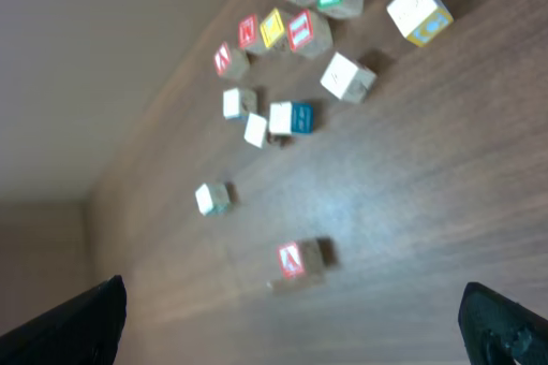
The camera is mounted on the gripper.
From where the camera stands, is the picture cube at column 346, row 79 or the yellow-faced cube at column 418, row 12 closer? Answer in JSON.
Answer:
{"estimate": "yellow-faced cube"}
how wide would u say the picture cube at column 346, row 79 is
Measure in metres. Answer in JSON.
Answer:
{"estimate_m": 0.041}
